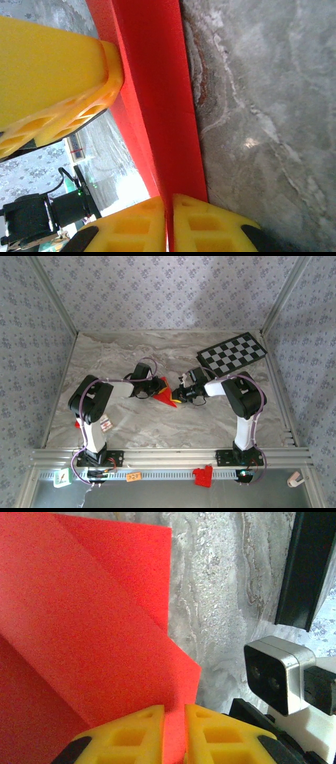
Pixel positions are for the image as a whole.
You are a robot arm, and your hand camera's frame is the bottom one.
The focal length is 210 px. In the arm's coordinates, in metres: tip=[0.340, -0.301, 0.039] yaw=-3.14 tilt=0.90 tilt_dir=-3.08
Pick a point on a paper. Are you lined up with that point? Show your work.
Paper: pixel (79, 617)
Spot straight below the gripper: (151, 703)
Error right in the picture ≈ -0.024 m
Error up in the picture ≈ 0.047 m
Picture right, in the arm's axes = (cos(yaw), sin(yaw)) = (cos(-3.14), sin(-3.14)) = (-1.000, -0.002)
Picture up, in the arm's axes = (-sin(yaw), cos(yaw)) = (0.002, -1.000)
Move = error right × picture right + error up × picture up = -0.024 × (-1.000, -0.002) + 0.047 × (0.002, -1.000) = (0.024, -0.047) m
Target = tip + move = (0.340, -0.301) + (0.024, -0.047) = (0.364, -0.348) m
Length of the move = √(0.024² + (-0.047)²) = 0.053 m
Lined up (within 0.02 m)? 0.053 ≥ 0.02, so no
